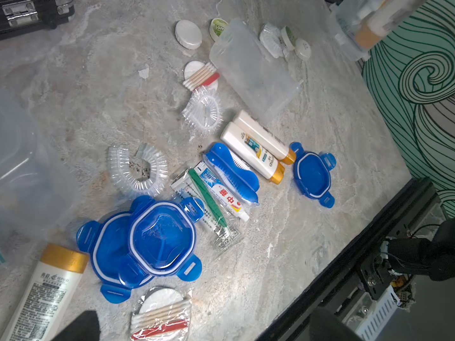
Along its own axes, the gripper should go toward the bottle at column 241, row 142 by 5.8 cm to the right and 0.5 cm up.
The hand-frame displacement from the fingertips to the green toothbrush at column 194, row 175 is 1.3 cm to the left, 2.8 cm down and 22.3 cm forward.
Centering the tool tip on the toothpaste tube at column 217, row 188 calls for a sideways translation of 2.1 cm to the right.
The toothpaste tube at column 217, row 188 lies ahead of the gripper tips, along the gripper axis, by 22.3 cm.
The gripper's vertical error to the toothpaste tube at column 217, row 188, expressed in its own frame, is 4.8 cm down.
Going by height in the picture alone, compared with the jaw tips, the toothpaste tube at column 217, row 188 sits higher.
